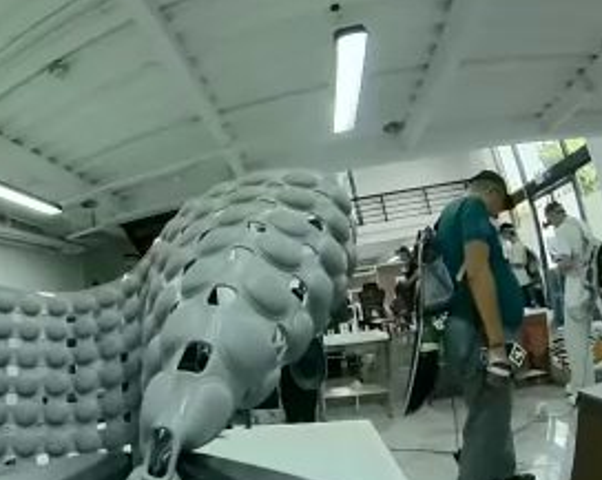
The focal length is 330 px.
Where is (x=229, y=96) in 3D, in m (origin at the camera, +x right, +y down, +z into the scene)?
(-0.518, -1.189, 2.682)

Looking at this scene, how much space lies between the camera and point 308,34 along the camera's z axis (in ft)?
7.353

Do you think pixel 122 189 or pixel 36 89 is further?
pixel 122 189

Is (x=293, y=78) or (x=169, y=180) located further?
(x=169, y=180)

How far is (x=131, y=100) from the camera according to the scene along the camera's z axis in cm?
231.0

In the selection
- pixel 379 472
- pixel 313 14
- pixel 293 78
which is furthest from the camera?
pixel 293 78

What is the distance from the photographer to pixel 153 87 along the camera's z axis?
2.265 metres

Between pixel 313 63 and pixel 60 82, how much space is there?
183.6cm

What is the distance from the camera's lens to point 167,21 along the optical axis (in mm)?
1746

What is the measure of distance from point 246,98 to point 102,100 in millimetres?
1174

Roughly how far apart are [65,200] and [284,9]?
2907 millimetres

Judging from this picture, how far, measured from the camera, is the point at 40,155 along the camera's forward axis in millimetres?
2462

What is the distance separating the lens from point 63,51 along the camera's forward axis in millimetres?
1596

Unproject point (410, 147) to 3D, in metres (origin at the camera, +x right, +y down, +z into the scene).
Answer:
(1.262, -1.038, 4.046)

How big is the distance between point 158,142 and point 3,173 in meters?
1.637

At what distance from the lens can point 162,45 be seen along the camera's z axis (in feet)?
5.585

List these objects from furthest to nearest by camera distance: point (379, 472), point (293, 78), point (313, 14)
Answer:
point (293, 78)
point (313, 14)
point (379, 472)

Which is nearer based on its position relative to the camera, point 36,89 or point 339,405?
point 36,89

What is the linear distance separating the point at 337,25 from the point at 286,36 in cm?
34.5

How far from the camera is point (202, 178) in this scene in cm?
402.1

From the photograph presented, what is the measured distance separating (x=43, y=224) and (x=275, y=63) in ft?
12.137

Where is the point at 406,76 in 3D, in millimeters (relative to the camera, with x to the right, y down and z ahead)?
(967, -1387, 2996)

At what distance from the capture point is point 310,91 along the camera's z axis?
2.926m
